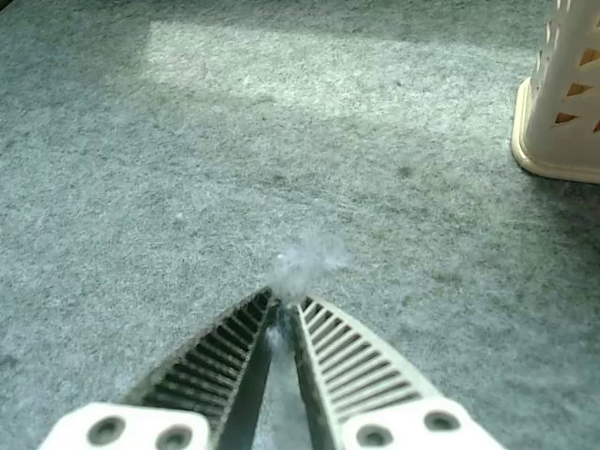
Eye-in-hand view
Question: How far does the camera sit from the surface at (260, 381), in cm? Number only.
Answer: 11.1

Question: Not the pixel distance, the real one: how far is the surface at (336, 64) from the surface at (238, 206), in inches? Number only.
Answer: 4.8

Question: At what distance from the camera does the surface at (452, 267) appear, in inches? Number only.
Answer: 7.5

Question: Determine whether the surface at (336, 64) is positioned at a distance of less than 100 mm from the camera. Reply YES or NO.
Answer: NO

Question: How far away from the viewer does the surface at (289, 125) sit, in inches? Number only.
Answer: 10.1

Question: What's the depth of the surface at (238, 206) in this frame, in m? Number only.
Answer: 0.230

